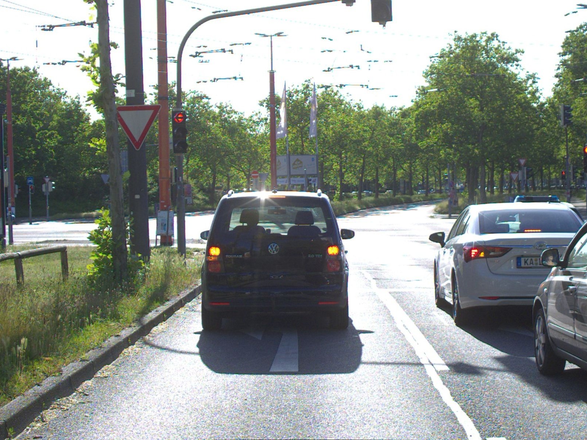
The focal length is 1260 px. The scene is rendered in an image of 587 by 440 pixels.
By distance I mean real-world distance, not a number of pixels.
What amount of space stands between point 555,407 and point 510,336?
15.7 feet

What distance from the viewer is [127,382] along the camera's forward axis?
1058 centimetres

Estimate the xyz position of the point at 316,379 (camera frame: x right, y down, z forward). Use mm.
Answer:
(194, 1352, 10736)

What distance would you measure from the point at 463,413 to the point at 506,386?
1.28 meters

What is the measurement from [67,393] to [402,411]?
2475mm

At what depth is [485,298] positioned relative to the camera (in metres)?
14.3

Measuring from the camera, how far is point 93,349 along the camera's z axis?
11.6m

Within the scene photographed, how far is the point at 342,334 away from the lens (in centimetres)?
1424

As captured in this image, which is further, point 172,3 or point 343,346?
point 172,3

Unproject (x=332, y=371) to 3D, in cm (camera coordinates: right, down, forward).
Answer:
(35, 135, 1120)

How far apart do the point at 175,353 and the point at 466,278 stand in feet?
13.8

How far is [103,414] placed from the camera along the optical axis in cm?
899

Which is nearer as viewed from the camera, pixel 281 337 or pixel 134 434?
pixel 134 434

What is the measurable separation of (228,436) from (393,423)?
3.98 ft

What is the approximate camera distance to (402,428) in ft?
28.0

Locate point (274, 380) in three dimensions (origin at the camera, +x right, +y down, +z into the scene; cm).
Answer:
(-16, 135, 1062)

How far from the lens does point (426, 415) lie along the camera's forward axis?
8964mm

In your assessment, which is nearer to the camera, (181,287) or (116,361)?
(116,361)

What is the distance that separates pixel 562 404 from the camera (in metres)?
9.49

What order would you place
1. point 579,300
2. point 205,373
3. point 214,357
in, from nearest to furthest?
point 579,300, point 205,373, point 214,357

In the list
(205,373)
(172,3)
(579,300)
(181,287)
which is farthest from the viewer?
(172,3)

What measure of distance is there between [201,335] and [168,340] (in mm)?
587

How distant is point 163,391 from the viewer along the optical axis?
1014 centimetres
